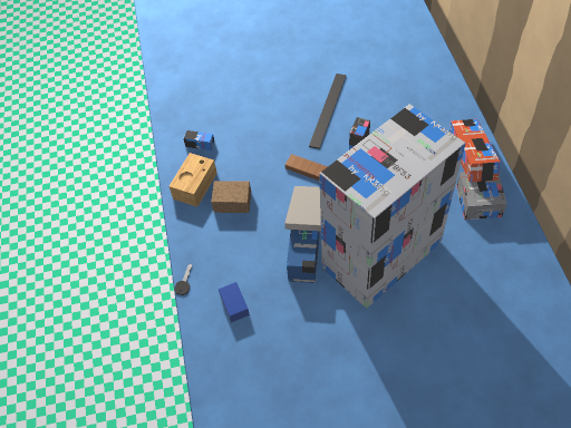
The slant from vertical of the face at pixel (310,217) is 61 deg.
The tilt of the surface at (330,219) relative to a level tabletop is 90 deg.
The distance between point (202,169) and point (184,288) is 21.5 cm.
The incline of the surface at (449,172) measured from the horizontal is 90 deg.
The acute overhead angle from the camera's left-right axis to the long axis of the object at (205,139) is 13 deg.
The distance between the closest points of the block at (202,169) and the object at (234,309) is 17.8 cm.
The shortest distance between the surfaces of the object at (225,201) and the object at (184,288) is 10.7 cm.
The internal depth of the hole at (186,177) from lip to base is 0.4 cm.
